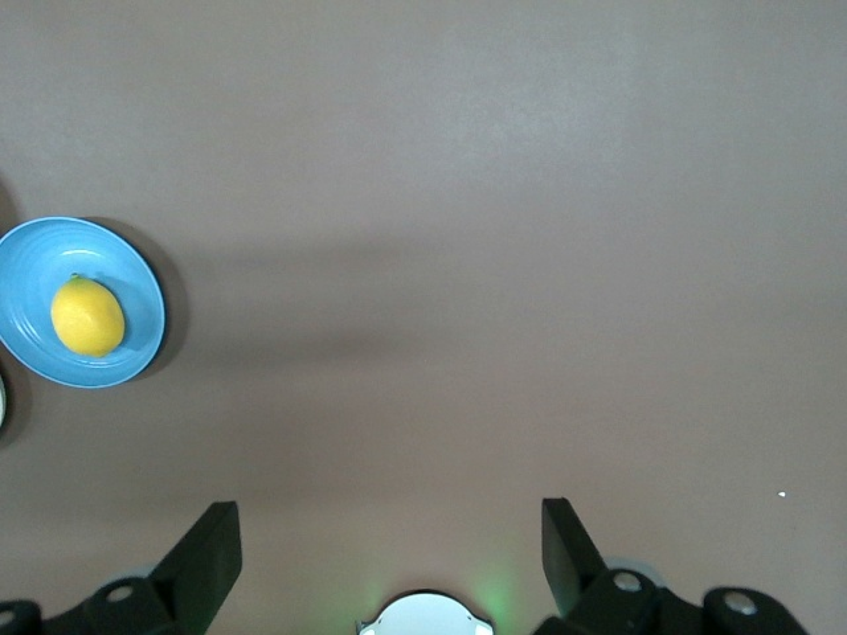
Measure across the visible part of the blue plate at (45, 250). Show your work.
True size ≈ 19.6 cm
Edges: (82, 220), (82, 386)
Apparent size = 386 − 220 = 166 px
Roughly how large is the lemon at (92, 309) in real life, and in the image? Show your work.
True size ≈ 7.2 cm
Edges: (68, 347), (107, 289)
Apparent size = √((107 − 68)² + (347 − 289)²) = 70 px
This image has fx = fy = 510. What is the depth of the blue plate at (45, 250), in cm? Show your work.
Depth = focal length × true size / apparent size = 510 × 19.6 / 166 = 60.2 cm
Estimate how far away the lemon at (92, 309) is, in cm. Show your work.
Depth = focal length × true size / apparent size = 510 × 7.2 / 70 = 52.5 cm
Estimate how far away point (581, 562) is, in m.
0.115
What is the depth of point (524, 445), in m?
0.643
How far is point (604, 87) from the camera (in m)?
0.529
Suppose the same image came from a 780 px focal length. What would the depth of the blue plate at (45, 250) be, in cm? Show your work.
Depth = focal length × true size / apparent size = 780 × 19.6 / 166 = 92.1 cm
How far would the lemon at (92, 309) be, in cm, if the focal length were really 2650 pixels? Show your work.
Depth = focal length × true size / apparent size = 2650 × 7.2 / 70 = 272.6 cm
